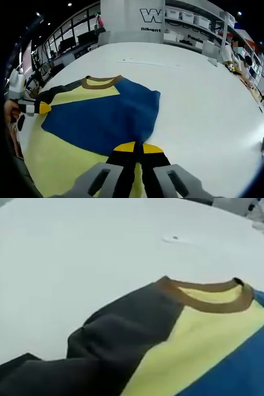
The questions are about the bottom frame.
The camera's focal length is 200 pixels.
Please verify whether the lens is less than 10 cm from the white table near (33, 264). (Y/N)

N.

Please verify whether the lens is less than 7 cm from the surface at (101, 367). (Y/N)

N.

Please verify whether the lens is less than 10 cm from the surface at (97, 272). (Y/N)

N.

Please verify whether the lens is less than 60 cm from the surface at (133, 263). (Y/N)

Y.

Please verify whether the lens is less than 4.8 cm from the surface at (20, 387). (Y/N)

N.

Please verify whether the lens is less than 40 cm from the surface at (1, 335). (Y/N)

Y.

